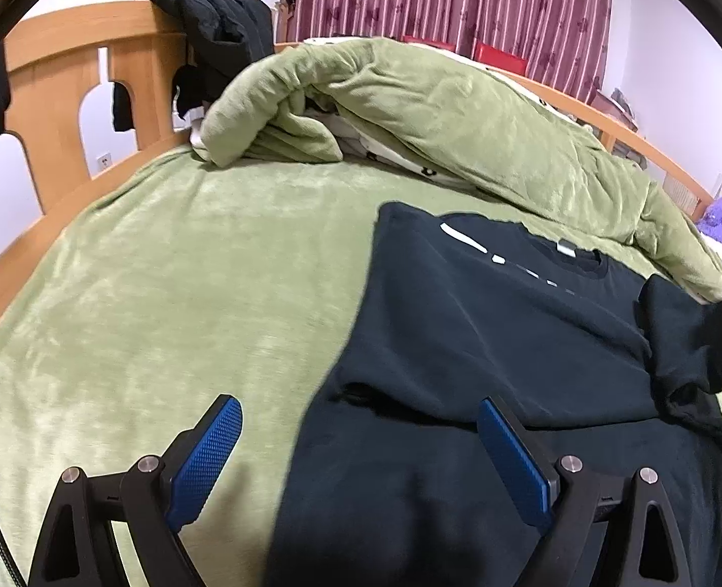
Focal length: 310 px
The segment joining the spot at pixel 474,132 and the dark sweatshirt near 492,326 has a length of 388 millimeters.
The image puts the spot at pixel 474,132 at a depth of 467 millimeters.
Checking the dark sweatshirt near 492,326 against the heaped green blanket near 441,113, the one with less depth is the dark sweatshirt.
